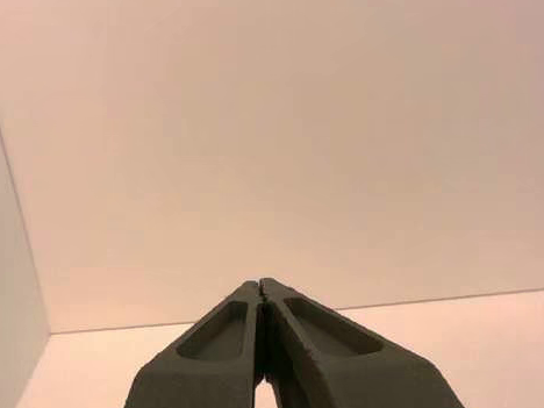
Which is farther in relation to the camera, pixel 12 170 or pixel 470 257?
pixel 470 257

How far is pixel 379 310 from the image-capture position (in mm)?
717

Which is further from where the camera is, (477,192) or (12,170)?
(477,192)

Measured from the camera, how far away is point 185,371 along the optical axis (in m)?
0.083

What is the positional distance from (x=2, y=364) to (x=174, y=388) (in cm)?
59.6

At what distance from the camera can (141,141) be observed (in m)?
0.622

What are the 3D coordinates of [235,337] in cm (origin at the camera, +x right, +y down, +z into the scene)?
(-0.7, 2.6, 9.9)

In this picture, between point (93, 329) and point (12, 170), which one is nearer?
point (12, 170)

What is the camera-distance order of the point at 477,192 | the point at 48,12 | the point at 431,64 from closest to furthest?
the point at 48,12 < the point at 431,64 < the point at 477,192

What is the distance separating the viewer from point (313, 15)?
0.586 meters

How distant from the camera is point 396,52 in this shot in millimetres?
610

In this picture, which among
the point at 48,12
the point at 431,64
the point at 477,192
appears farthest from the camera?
the point at 477,192

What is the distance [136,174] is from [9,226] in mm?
174

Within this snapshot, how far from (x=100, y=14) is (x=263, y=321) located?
1.796 ft

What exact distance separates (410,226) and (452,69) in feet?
0.677

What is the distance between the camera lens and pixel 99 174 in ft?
2.079

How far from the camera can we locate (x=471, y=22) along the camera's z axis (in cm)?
60.5

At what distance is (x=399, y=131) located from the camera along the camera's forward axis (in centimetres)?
64.6

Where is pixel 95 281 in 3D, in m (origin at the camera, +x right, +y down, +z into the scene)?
(-0.248, 0.110, 0.689)

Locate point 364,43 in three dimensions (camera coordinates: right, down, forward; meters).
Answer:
(0.106, -0.187, 0.602)

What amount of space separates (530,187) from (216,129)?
418mm

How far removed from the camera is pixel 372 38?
0.602m

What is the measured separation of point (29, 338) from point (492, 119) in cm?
65.8
